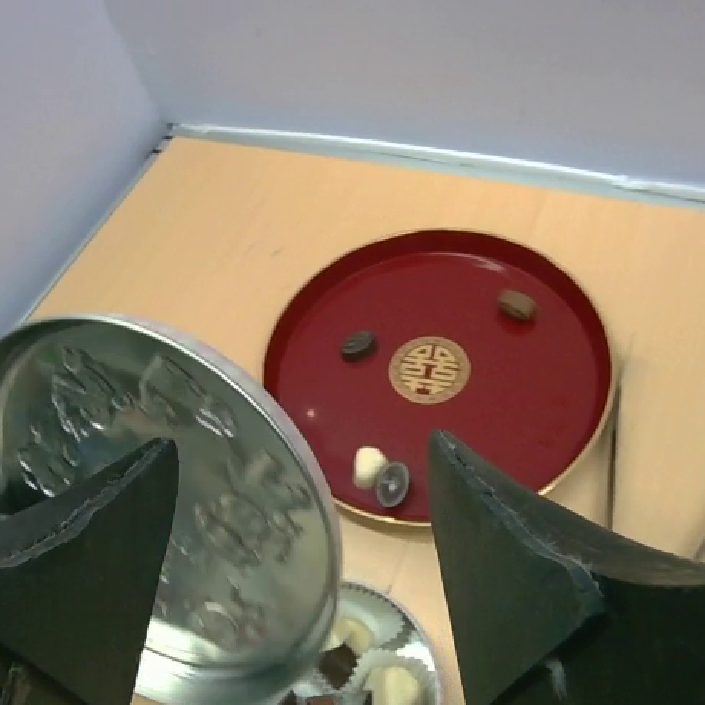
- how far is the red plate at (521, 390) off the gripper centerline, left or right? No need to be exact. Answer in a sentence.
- The side-to-side move that centers the gripper on the red plate at (521, 390) is 175mm right.
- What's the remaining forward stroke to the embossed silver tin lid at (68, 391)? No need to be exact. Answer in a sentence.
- The forward offset of the embossed silver tin lid at (68, 391) from the gripper's fingertips along the tool axis is 37mm.
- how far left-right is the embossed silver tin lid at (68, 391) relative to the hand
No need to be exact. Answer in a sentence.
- Centering the tool tip on the embossed silver tin lid at (68, 391) calls for a sideways translation of 75mm left.
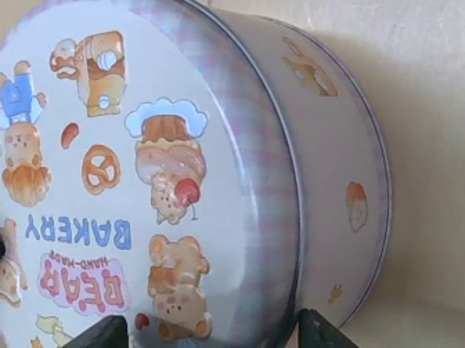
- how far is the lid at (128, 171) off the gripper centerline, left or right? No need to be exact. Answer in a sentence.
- The side-to-side move that centers the gripper on the lid at (128, 171) is 22mm left.
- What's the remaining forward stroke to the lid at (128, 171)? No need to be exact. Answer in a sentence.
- The forward offset of the lid at (128, 171) from the gripper's fingertips along the tool axis is 28mm.
